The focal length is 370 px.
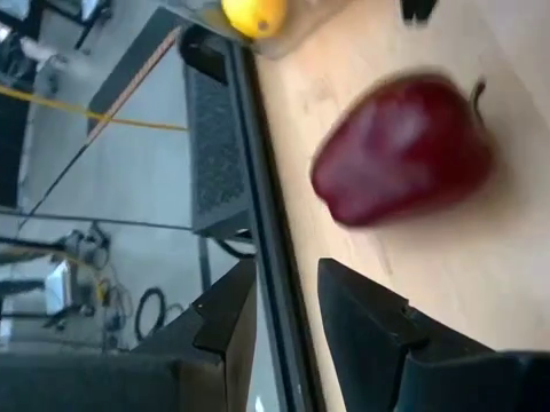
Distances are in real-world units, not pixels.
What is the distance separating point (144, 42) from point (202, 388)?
10.603 feet

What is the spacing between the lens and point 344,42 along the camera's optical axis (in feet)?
0.891

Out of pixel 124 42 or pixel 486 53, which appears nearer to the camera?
pixel 486 53

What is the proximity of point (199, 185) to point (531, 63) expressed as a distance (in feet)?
2.430

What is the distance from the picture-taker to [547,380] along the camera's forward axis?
1.43 inches

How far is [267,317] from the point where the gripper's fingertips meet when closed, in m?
0.143

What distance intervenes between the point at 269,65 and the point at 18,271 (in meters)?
3.089

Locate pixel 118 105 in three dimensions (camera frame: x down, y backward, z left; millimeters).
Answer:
(-806, -2935, 1260)

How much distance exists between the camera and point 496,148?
0.188 meters

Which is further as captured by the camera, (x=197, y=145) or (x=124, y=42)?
(x=124, y=42)

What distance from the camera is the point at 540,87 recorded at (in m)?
0.181

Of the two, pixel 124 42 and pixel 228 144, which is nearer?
pixel 228 144

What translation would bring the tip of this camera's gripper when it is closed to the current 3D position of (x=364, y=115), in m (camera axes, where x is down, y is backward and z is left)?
(-0.062, -0.061, -0.035)

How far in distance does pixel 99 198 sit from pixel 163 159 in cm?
93.3

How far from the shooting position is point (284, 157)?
0.288 metres

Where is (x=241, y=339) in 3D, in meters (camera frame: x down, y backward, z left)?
(0.026, -0.071, 0.007)

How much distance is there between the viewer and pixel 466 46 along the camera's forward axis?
209 millimetres

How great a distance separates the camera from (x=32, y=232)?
3462mm

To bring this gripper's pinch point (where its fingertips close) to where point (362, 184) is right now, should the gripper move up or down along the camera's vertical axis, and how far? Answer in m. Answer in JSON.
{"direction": "up", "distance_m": 0.030}

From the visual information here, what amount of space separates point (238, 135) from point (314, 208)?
0.094 metres

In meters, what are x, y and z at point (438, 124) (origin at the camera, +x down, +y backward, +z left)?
(-0.033, -0.153, -0.066)

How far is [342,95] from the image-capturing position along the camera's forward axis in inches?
10.35

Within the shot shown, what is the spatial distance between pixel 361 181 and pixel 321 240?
0.274 ft

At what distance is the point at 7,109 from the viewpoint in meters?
4.554

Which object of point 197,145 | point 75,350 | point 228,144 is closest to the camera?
point 228,144

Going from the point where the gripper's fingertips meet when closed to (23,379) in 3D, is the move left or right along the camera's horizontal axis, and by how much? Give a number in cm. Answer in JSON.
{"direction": "left", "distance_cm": 2.9}

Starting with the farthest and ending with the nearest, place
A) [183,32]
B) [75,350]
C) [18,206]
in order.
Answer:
1. [18,206]
2. [75,350]
3. [183,32]
